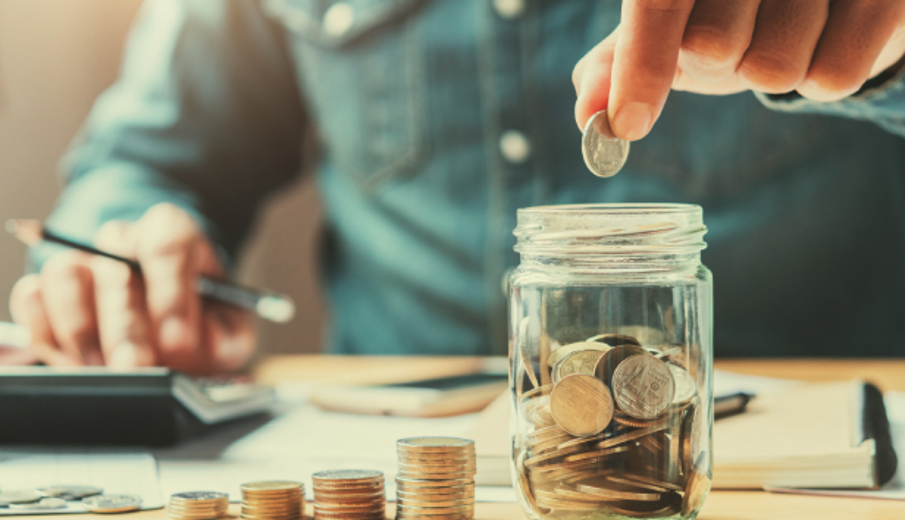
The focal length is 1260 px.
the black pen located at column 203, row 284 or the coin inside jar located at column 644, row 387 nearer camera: the coin inside jar
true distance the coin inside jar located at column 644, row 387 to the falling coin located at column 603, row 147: 8.8 centimeters
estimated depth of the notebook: 50.1 centimeters
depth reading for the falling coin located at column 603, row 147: 44.8 centimeters
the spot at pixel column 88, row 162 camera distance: 97.6 centimeters
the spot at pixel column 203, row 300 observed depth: 75.0 centimeters
